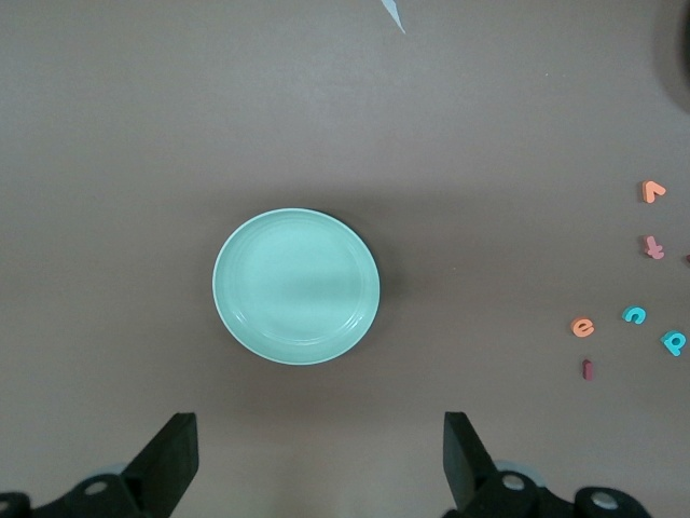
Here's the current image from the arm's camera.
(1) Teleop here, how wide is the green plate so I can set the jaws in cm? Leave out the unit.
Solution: 19.6
